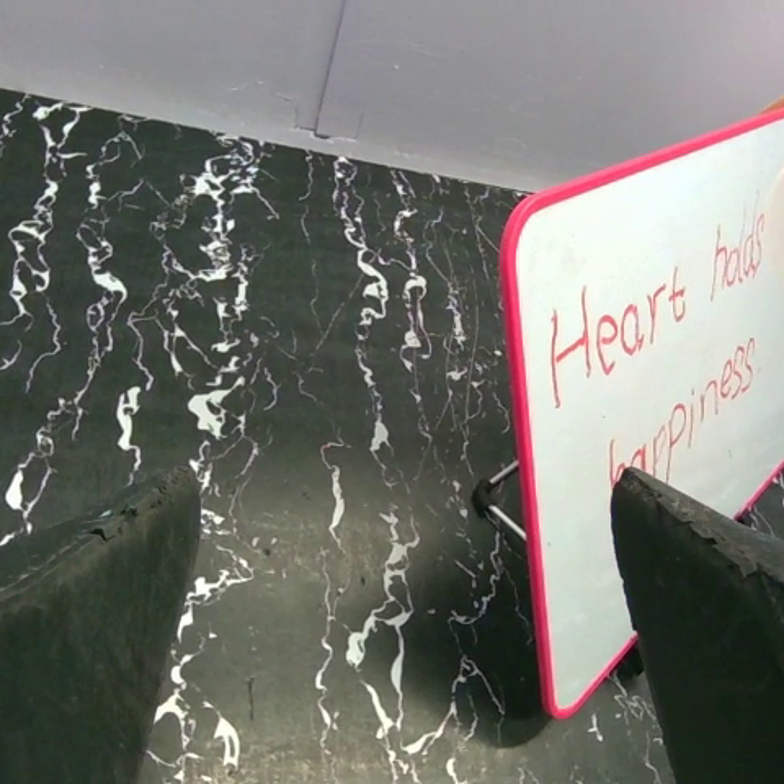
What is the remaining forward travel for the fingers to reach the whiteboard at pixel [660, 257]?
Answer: 0.223 m
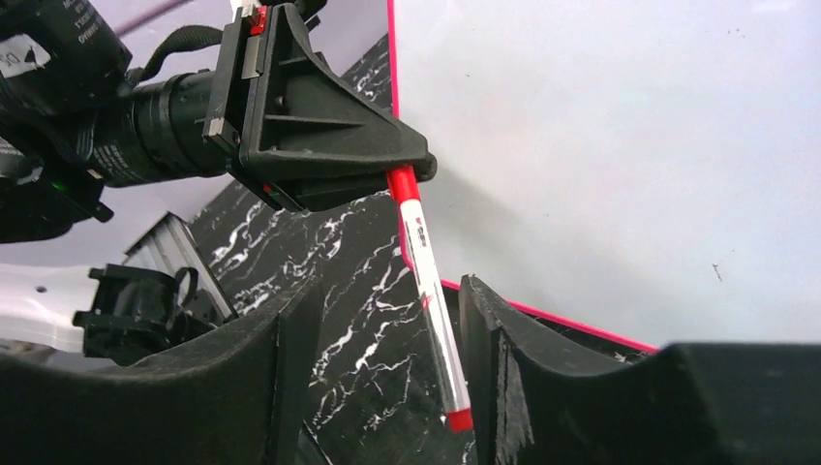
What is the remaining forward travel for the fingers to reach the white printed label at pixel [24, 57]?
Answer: 0.106 m
